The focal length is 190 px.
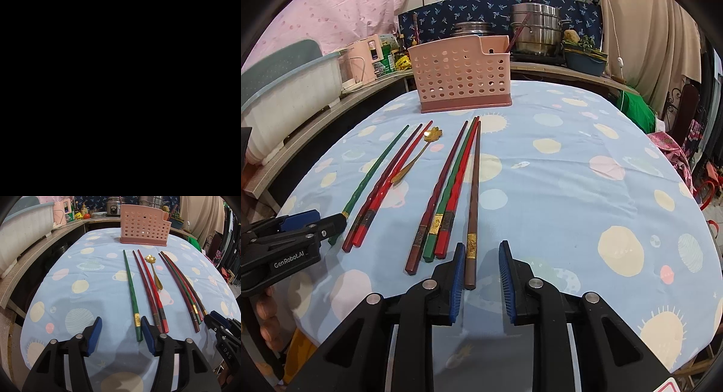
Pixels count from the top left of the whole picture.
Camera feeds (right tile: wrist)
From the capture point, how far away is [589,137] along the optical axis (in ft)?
0.738

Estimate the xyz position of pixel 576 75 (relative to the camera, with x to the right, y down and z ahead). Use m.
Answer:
(0.391, -0.538, 0.579)

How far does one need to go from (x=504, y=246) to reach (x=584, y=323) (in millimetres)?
66

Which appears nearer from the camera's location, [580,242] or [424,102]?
[580,242]

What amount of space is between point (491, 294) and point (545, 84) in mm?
572

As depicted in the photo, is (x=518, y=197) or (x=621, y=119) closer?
(x=518, y=197)

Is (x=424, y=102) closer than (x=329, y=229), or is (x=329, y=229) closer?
(x=329, y=229)

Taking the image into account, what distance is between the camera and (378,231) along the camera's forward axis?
0.148 m

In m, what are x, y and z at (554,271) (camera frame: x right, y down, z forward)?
(0.048, 0.046, 0.114)

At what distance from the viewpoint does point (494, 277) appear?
116 millimetres

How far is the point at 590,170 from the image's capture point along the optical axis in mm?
179

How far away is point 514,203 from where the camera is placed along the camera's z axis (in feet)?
0.514

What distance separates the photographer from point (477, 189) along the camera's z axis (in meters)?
0.171

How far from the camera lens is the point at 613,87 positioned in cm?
63.0

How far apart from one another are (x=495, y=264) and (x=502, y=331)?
0.046m

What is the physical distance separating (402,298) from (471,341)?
0.052 metres

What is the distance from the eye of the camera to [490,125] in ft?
0.855
